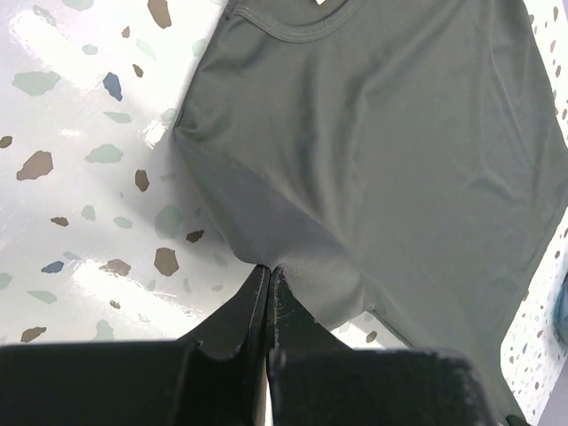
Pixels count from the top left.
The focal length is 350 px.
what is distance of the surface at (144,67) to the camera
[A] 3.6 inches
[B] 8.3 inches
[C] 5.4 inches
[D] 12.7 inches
[B]
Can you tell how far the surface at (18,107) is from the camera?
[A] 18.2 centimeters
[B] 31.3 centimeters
[A]
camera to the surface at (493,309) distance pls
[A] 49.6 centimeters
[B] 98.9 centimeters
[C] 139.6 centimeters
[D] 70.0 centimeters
[A]
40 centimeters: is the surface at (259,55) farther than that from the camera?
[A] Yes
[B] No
[B]
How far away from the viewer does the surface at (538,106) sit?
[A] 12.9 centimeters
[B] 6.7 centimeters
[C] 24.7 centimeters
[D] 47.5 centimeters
[D]
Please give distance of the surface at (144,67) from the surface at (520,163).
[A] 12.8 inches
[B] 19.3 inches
[B]
